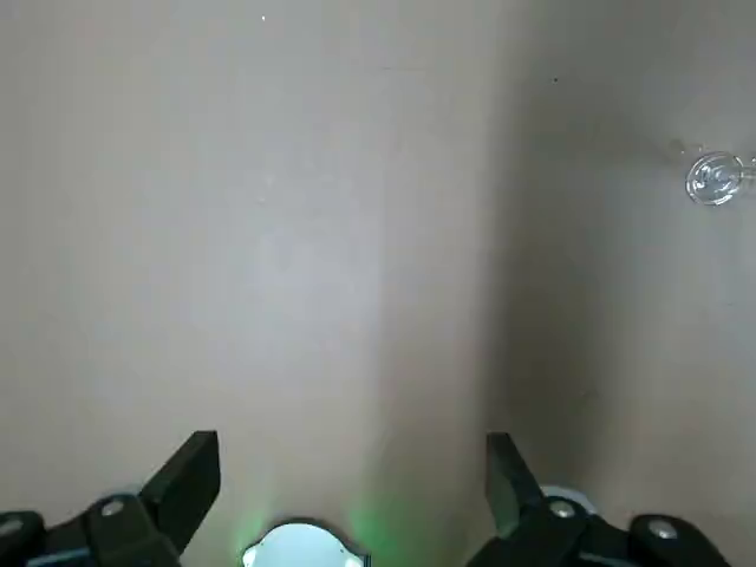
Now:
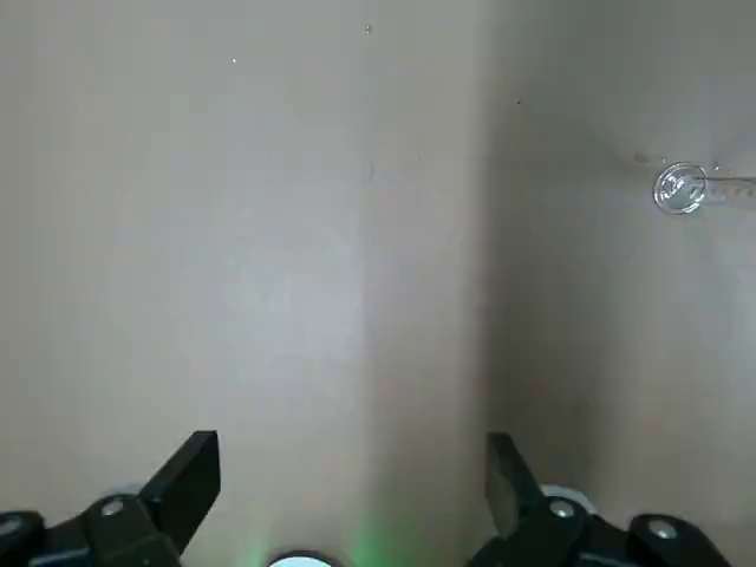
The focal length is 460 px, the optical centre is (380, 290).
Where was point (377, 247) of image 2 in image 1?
[397, 222]
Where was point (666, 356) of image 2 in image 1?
[682, 350]
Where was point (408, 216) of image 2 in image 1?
[431, 192]
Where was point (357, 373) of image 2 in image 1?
[368, 349]
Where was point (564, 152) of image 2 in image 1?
[597, 135]
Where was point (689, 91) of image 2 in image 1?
[734, 77]
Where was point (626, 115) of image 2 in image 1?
[665, 99]
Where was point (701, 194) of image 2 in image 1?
[735, 185]
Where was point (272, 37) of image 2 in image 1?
out of view
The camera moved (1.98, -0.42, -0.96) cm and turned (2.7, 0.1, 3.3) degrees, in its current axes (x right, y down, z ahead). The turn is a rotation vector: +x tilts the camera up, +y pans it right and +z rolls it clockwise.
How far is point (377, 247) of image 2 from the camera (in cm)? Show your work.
Same point in image 1: (397, 222)
Lens distortion: small
With the camera's turn undone = (397, 222) rotated by (-2.7, -0.1, -3.3) degrees = (393, 243)
Disparity in x = 393 - 377 = 16 px
Pixels from centre = 393 - 380 = 13 px
Depth = (focal length × move right - pixels from centre × move ahead) / disparity = (460 × 1.98 - 13 × (-0.96)) / 16 = (910.8 - (-12.48)) / 16 = 923.28 / 16 = 57.7 cm
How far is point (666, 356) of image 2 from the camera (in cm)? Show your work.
Same point in image 1: (682, 350)
Lens distortion: small
With the camera's turn undone = (682, 350) rotated by (-2.7, -0.1, -3.3) degrees = (686, 354)
Disparity in x = 686 - 666 = 20 px
Pixels from centre = 686 - 380 = 306 px
Depth = (focal length × move right - pixels from centre × move ahead) / disparity = (460 × 1.98 - 306 × (-0.96)) / 20 = (910.8 - (-293.76)) / 20 = 1204.56 / 20 = 60.2 cm
